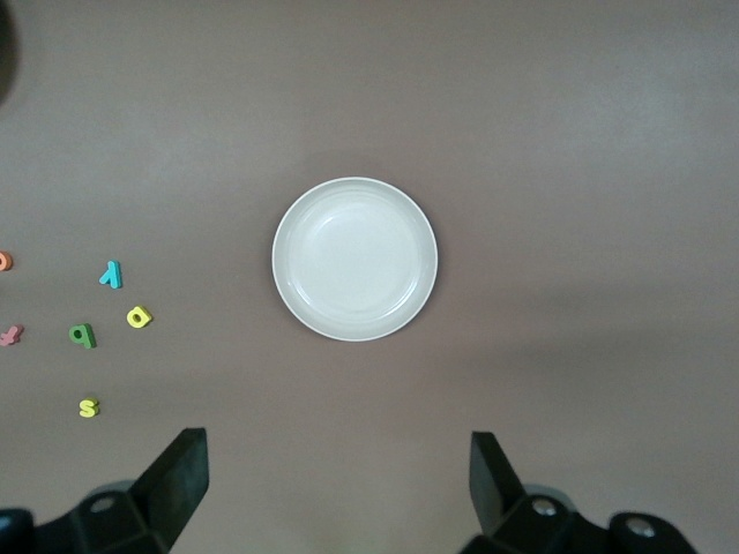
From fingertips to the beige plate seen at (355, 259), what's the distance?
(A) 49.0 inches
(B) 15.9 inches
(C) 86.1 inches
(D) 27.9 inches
B

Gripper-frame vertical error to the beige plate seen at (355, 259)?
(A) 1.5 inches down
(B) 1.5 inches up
B

